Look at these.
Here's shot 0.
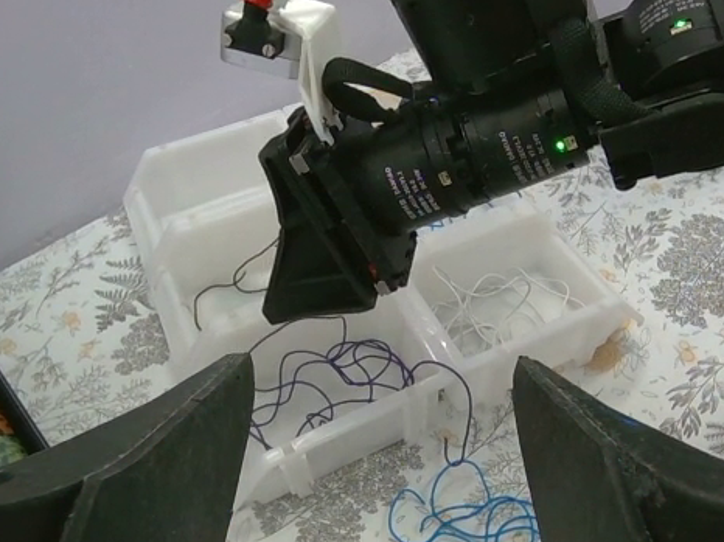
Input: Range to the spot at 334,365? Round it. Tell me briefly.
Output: Close to 50 centimetres.
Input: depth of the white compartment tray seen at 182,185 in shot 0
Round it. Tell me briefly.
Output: I'd say 64 centimetres.
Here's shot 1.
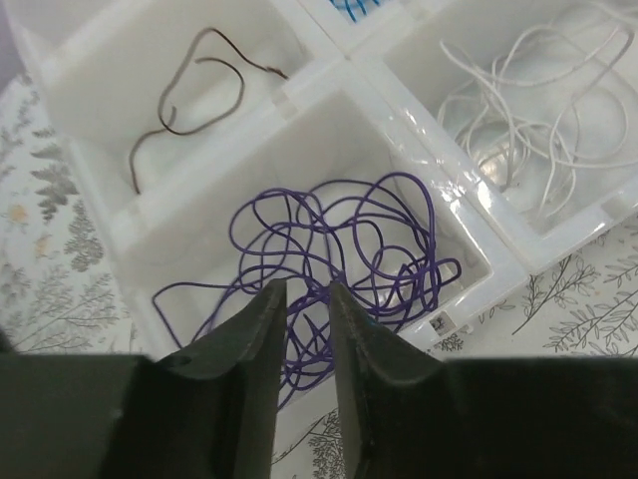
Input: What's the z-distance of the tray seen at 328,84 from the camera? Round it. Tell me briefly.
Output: Close to 17 centimetres.
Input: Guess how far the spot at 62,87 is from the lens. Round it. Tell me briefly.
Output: It's 23 centimetres away.
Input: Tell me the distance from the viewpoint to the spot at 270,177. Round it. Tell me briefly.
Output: Its depth is about 20 centimetres.
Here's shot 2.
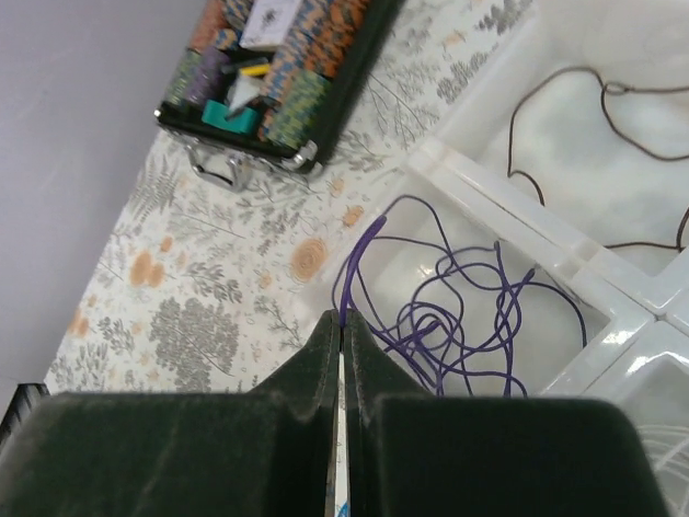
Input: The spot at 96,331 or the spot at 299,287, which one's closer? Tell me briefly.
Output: The spot at 299,287 is nearer.
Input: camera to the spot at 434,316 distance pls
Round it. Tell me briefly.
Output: Maybe 29 centimetres.
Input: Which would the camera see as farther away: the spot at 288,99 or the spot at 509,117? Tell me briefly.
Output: Probably the spot at 288,99.
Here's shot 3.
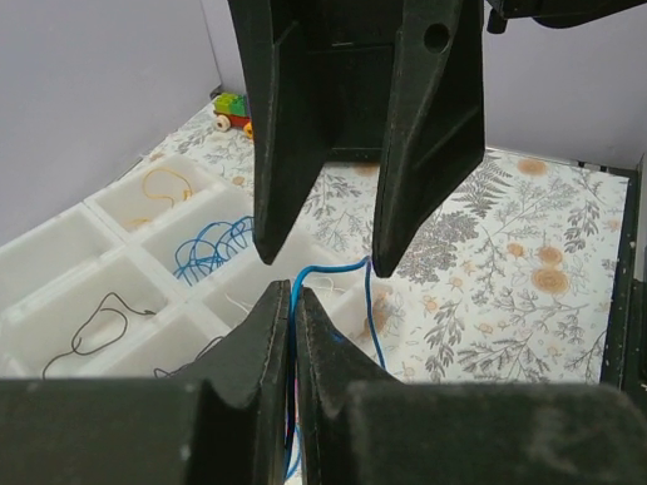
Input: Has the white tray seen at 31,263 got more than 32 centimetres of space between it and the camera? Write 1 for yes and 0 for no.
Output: 1
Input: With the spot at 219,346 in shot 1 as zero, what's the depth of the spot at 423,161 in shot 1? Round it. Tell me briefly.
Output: I'd say 7 centimetres.
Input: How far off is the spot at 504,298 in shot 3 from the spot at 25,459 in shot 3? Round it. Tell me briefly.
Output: 58 centimetres or so.
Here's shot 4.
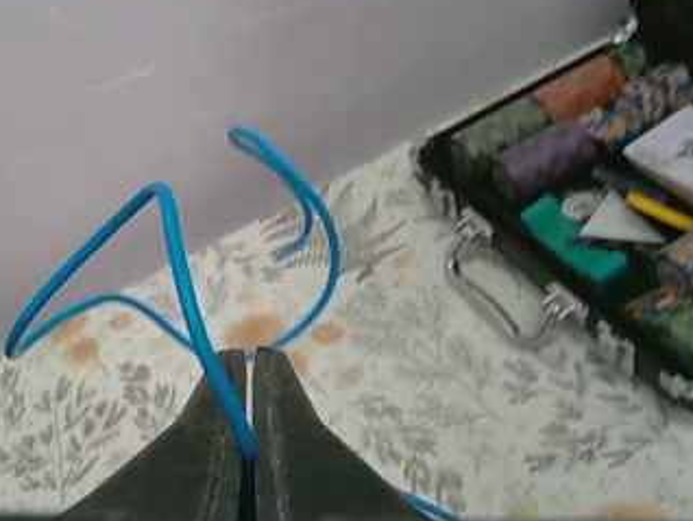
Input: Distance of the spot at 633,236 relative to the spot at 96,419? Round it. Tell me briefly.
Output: That's roughly 38 centimetres.
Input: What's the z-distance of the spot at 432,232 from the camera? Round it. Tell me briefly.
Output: Maybe 65 centimetres.
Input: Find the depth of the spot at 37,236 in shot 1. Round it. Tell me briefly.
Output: Roughly 31 centimetres.
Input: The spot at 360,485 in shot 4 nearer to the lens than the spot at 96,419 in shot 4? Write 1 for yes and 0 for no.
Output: 1
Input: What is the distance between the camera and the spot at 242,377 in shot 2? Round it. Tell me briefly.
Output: That's 38 centimetres.
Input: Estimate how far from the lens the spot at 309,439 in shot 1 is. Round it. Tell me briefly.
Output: Around 22 centimetres.
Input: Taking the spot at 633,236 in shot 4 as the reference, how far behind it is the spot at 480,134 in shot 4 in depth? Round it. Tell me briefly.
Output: The spot at 480,134 in shot 4 sits 9 centimetres further back.
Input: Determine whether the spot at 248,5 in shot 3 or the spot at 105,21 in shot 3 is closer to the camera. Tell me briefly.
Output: I'd say the spot at 248,5 in shot 3.
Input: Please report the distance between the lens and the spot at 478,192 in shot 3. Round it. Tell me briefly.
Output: Around 70 centimetres.
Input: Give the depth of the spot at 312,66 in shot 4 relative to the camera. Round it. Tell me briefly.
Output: About 72 centimetres.
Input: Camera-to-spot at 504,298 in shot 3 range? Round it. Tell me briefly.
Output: 57 centimetres from the camera.
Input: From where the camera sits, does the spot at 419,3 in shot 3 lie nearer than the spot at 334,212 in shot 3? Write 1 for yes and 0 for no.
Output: 1
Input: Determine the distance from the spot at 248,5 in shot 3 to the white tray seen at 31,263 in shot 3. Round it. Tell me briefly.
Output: Estimated: 54 centimetres.
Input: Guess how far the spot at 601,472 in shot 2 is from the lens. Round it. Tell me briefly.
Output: About 3 centimetres.
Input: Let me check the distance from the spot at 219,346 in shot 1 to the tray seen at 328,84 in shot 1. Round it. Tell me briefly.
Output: 13 centimetres or so.
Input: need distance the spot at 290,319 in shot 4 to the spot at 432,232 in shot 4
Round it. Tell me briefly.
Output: Straight line: 13 centimetres.
